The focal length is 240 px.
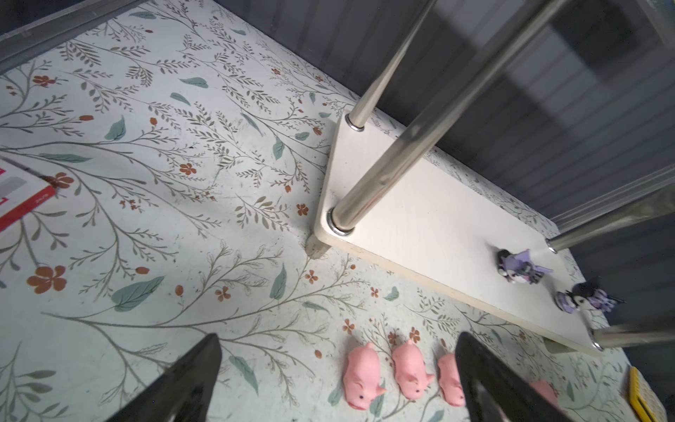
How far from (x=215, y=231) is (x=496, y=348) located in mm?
407

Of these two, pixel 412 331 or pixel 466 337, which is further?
pixel 412 331

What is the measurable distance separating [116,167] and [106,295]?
0.354 ft

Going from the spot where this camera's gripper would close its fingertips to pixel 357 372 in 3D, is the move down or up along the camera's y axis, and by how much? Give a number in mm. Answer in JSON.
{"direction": "down", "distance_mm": 84}

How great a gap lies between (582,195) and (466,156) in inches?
15.52

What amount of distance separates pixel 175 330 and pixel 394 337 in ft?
0.710

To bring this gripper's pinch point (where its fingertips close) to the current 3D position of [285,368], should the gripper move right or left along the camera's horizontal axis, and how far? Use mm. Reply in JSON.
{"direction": "left", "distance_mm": 45}

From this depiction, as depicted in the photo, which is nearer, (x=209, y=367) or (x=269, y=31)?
(x=209, y=367)

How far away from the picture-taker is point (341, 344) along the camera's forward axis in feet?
0.781

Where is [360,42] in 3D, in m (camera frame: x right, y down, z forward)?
(0.046, -0.319, 0.481)

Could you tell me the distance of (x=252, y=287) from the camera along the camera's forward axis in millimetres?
223

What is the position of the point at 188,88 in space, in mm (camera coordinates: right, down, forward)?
(-187, -144, 297)

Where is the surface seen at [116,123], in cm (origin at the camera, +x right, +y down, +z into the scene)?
(-21.7, -8.0, 23.2)

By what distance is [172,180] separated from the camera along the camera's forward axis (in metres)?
0.233

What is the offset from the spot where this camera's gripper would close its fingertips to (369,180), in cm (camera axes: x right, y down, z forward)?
(2.4, -7.2, 8.4)

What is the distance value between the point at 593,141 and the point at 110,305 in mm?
914

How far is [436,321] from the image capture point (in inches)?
12.39

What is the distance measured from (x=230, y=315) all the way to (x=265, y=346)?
39 millimetres

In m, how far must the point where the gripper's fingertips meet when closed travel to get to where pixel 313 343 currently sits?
0.149

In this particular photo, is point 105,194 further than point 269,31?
No

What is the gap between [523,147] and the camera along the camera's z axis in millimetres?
610

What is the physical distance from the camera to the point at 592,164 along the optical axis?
2.057ft

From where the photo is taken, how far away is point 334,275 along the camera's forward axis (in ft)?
0.893

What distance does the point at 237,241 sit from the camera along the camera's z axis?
23.6 centimetres

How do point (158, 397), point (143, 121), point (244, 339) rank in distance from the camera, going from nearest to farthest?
point (158, 397), point (244, 339), point (143, 121)

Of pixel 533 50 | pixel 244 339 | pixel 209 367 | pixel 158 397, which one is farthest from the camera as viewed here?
pixel 533 50

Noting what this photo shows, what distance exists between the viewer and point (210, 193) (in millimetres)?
245
